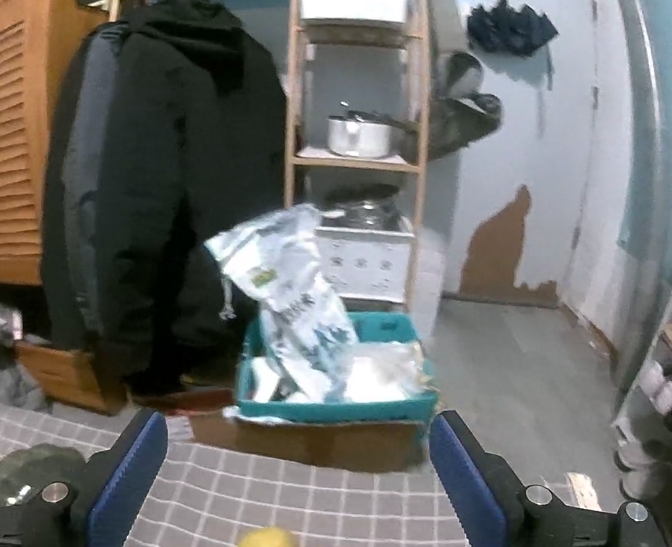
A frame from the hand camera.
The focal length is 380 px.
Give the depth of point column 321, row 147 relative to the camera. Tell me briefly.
Somewhere near 39.0 inches.

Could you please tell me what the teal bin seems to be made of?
Plastic, it seems

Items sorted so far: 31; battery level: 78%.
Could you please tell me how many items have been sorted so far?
31 items

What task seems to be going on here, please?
Possibly picking up the yellow object

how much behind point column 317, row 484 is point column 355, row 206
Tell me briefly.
Around 20.2 inches, I think.

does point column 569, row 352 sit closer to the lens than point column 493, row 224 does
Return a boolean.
true

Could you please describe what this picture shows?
A robot's gripper is over a grey checked surface in a cluttered room, facing a teal bin with a crumpled plastic bag, dark jackets hanging on the left, and a shelf holding pots.

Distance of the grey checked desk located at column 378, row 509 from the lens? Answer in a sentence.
The grey checked desk located at column 378, row 509 sits about 15.9 inches away.

